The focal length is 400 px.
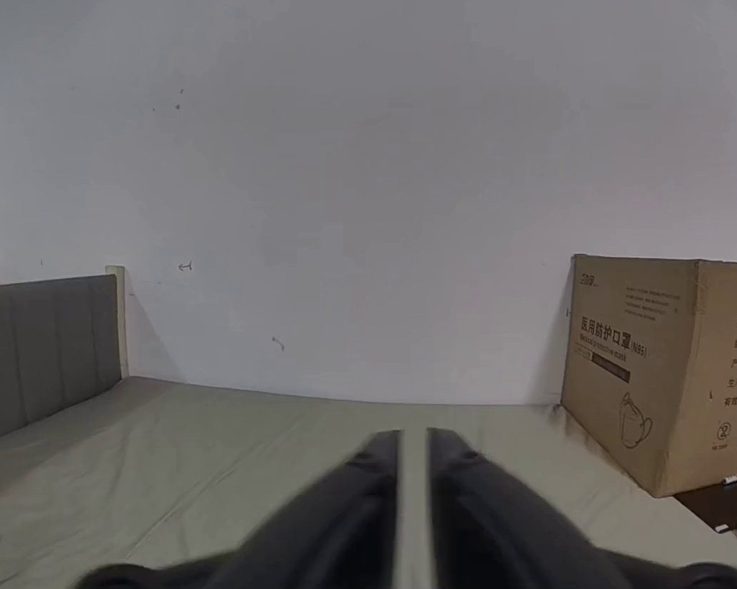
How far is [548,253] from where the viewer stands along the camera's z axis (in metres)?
1.171

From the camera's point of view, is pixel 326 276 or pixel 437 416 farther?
pixel 326 276

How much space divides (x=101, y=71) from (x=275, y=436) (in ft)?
4.848

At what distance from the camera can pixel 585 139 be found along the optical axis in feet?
3.661

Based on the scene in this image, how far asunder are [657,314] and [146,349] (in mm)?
1523

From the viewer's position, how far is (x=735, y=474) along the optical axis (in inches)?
23.41

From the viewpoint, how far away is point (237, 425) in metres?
0.999

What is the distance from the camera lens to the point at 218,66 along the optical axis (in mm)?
1177

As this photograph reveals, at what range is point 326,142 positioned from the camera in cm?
118.1

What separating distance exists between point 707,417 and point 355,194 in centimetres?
108.7

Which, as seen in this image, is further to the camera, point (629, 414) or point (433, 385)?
point (433, 385)

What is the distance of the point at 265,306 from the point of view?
125.0cm

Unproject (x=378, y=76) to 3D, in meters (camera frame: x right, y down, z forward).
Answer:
(0.021, -0.681, 1.146)

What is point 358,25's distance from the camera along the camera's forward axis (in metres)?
1.129

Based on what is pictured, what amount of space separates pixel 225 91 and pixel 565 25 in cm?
119.1

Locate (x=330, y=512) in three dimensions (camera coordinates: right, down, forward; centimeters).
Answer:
(-0.8, 4.4, 7.4)

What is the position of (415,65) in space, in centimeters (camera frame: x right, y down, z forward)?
(13.7, -72.3, 113.3)

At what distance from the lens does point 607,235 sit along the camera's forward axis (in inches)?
45.17

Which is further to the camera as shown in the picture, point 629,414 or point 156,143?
point 156,143

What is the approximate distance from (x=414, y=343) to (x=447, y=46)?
3.141 ft

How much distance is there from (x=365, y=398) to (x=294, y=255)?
0.495m
